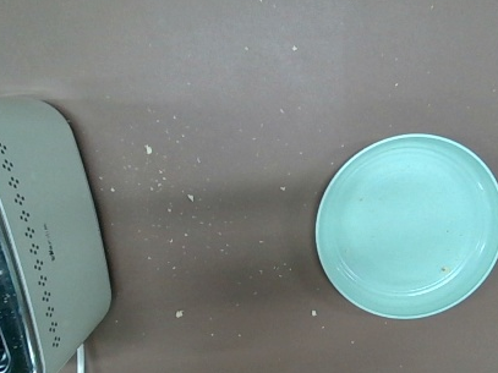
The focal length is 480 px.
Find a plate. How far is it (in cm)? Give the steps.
Location: (411, 218)
Edges: (410, 135), (410, 317)
Span in the image = 317 − 135 = 182 px
Physical span ≈ 19.9 cm
Distance = focal length × physical span ÷ span in the image = 480 × 19.9 ÷ 182 = 52.5 cm
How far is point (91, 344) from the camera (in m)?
0.540
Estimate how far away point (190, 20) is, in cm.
46.4
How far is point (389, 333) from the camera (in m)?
0.544
